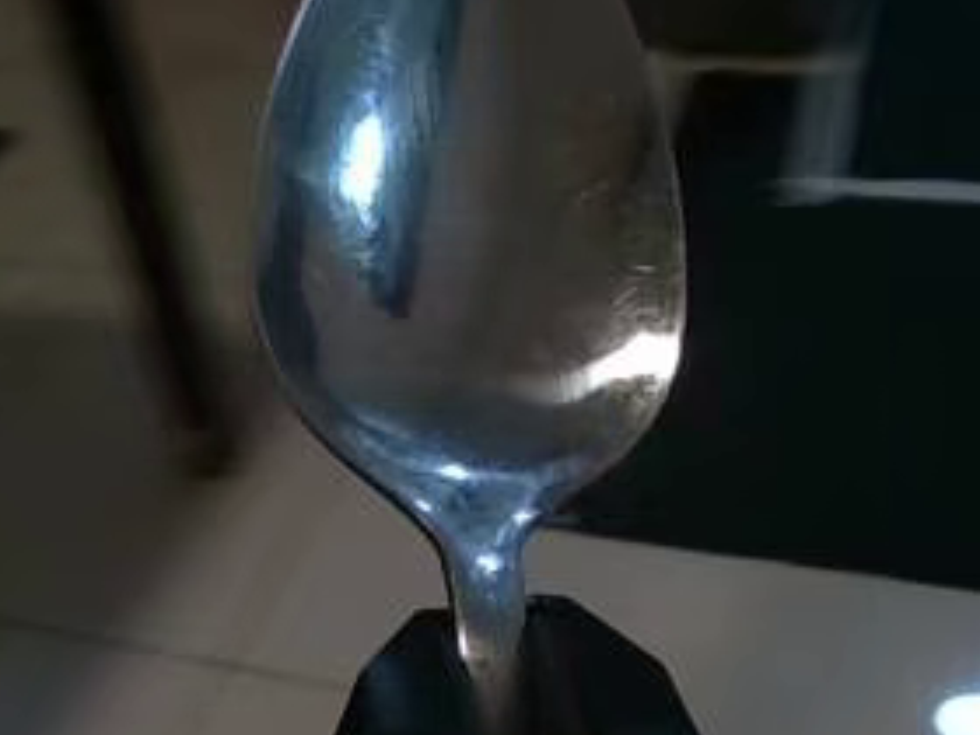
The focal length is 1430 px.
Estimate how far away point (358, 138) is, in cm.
12.0
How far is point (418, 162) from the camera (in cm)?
12.0
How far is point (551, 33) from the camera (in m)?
0.125
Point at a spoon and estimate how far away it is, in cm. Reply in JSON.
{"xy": [470, 267], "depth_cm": 12.0}
